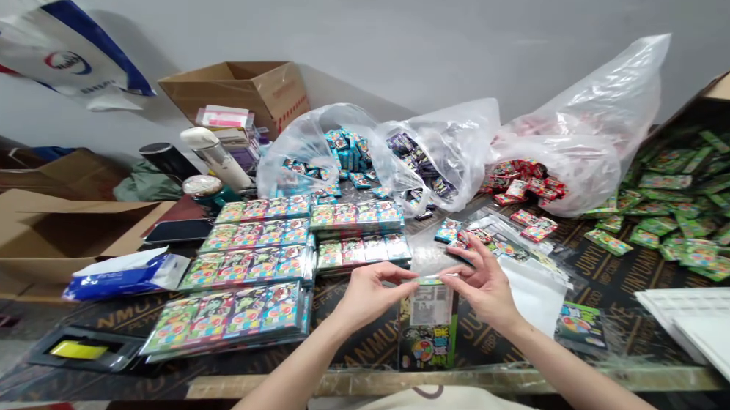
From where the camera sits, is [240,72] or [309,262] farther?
[240,72]

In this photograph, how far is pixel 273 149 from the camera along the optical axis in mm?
566

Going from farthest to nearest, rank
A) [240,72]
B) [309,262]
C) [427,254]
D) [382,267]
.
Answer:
[240,72] → [427,254] → [309,262] → [382,267]

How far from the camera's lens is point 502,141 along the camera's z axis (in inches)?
25.49

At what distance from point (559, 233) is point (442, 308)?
460mm

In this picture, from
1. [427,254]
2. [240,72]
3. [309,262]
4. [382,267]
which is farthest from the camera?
[240,72]

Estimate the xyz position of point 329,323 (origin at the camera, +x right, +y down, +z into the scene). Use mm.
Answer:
(-38, 177, 265)

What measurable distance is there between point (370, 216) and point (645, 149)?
766mm

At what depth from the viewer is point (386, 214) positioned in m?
0.496

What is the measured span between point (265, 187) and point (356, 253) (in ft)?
1.147

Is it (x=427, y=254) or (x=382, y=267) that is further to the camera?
(x=427, y=254)

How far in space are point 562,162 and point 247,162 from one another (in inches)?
33.72

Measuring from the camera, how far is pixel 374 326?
410mm

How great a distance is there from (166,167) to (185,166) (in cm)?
3.8

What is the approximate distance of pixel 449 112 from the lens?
0.611 meters

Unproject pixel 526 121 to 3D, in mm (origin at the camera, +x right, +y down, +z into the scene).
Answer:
(511, -349, 671)

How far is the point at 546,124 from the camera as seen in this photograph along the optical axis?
60.4 cm

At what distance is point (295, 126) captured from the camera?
0.548m

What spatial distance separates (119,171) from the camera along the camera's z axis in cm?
152.7

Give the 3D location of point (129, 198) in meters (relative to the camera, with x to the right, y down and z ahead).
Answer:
(-1.266, -0.045, 1.422)

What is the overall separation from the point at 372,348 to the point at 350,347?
3.6 cm

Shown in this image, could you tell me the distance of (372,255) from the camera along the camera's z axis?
478mm
